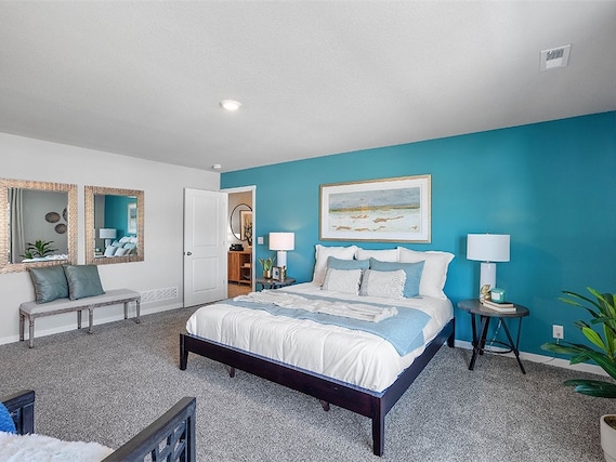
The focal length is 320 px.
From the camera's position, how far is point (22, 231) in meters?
3.77

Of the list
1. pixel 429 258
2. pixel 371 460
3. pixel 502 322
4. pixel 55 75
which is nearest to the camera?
pixel 371 460

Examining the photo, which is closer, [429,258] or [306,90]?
[306,90]

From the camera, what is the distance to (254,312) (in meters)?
2.71

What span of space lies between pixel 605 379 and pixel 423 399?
1.80 metres

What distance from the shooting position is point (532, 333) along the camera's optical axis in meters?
3.23

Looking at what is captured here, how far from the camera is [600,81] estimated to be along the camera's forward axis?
234 cm

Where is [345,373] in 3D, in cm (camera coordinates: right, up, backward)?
(24, -91, -201)

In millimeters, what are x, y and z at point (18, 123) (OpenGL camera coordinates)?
(-3000, 1112, -3260)

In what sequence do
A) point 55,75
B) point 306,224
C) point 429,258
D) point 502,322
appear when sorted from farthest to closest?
point 306,224
point 429,258
point 502,322
point 55,75

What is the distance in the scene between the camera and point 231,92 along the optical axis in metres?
2.53

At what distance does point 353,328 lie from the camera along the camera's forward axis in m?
2.25

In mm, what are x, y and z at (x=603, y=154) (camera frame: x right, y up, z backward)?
(2719, 708, -2924)

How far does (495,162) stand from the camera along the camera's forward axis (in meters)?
3.43

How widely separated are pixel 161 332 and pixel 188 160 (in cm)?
259

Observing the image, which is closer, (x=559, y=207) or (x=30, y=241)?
(x=559, y=207)

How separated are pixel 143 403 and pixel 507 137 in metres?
4.18

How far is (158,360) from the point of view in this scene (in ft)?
10.3

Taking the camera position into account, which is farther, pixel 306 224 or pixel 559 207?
pixel 306 224

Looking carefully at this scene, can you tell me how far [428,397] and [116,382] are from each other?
2.59 meters

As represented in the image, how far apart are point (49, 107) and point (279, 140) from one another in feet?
7.36

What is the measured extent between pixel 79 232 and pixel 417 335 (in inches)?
173

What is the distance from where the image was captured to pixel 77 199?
13.8ft
